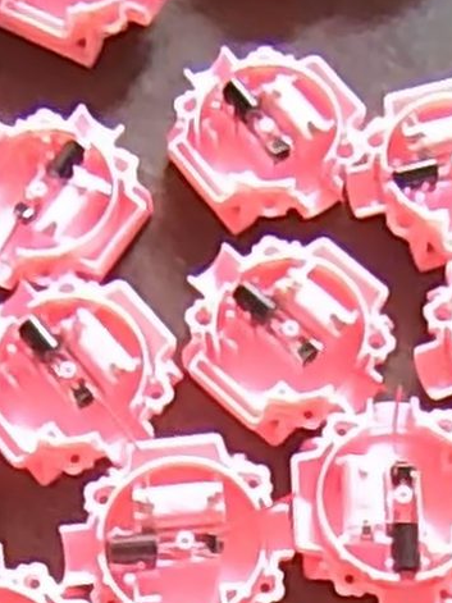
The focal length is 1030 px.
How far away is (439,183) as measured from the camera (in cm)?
28.9

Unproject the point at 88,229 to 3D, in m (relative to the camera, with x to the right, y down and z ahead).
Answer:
(-0.037, -0.019, 0.283)

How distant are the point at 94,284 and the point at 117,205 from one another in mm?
25

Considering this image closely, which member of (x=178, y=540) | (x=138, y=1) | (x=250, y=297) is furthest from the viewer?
(x=138, y=1)

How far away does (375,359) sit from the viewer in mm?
267

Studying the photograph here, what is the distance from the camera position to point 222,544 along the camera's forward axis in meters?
0.249

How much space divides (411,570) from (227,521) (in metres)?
0.046

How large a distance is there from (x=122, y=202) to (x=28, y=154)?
33 millimetres

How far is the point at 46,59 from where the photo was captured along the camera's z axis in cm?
32.8

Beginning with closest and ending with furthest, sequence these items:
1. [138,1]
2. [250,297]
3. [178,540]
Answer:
1. [178,540]
2. [250,297]
3. [138,1]

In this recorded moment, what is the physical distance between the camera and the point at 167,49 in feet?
1.070

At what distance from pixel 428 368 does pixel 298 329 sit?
36 millimetres

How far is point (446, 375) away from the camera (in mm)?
268

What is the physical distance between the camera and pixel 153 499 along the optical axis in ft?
0.816

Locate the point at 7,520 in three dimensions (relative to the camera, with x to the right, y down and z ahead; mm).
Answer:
(-56, 56, 258)

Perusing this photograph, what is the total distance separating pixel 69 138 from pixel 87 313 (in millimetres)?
54

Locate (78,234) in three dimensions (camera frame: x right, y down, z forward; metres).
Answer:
(-0.040, -0.018, 0.282)

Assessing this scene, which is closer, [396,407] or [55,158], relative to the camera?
[396,407]

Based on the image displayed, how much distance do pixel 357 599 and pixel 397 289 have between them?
8.8 cm

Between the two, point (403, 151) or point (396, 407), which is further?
point (403, 151)

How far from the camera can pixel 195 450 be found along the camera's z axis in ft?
0.841

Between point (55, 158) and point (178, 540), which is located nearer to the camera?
point (178, 540)

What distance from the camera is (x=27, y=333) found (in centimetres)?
26.9
